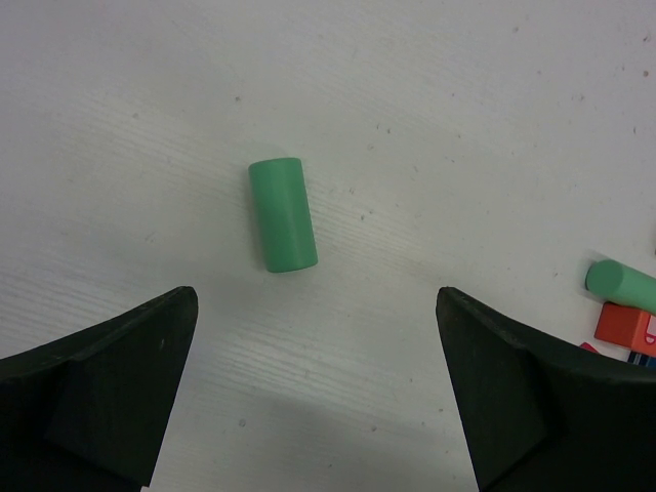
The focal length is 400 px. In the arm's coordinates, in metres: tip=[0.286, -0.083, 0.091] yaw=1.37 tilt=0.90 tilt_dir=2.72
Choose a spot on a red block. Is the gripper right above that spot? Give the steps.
Red block: at (627, 328)
Where the gripper would land: (275, 294)
Error right in the picture ≈ 0.265 m
Error up in the picture ≈ -0.029 m
Picture right, in the arm's axes = (cos(yaw), sin(yaw)) = (cos(1.37), sin(1.37)) = (0.199, 0.980)
Picture up, in the arm's axes = (-sin(yaw), cos(yaw)) = (-0.980, 0.199)
Move = error right * picture right + error up * picture up = 0.265 * (0.199, 0.980) + (-0.029) * (-0.980, 0.199) = (0.081, 0.254) m
Target = tip + move = (0.286, -0.083) + (0.081, 0.254) = (0.367, 0.171) m
Length of the move = sqrt(0.081^2 + 0.254^2) = 0.267 m
Lined up (within 0.02 m)? 0.267 >= 0.02, so no
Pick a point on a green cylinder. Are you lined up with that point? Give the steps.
Green cylinder: at (281, 214)
Where the gripper would land: (275, 294)
Error right in the picture ≈ -0.001 m
Error up in the picture ≈ 0.045 m
Picture right, in the arm's axes = (cos(yaw), sin(yaw)) = (cos(1.37), sin(1.37)) = (0.199, 0.980)
Picture up, in the arm's axes = (-sin(yaw), cos(yaw)) = (-0.980, 0.199)
Move = error right * picture right + error up * picture up = -0.001 * (0.199, 0.980) + 0.045 * (-0.980, 0.199) = (-0.044, 0.008) m
Target = tip + move = (0.286, -0.083) + (-0.044, 0.008) = (0.242, -0.075) m
Length of the move = sqrt((-0.044)^2 + 0.008^2) = 0.045 m
Lined up (within 0.02 m)? 0.045 >= 0.02, so no
